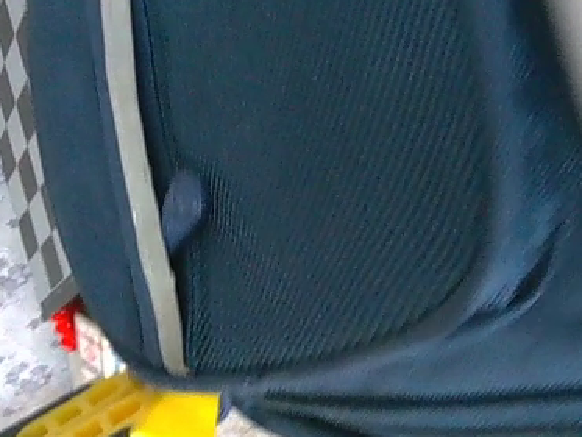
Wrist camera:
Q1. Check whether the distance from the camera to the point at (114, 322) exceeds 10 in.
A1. no

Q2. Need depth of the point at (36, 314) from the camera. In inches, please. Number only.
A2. 25.2

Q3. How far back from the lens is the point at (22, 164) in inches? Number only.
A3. 20.6

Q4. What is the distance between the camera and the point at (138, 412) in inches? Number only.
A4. 7.0

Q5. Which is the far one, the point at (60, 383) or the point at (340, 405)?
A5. point at (60, 383)

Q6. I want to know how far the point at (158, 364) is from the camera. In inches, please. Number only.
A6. 6.9

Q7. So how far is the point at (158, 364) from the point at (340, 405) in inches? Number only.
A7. 2.1

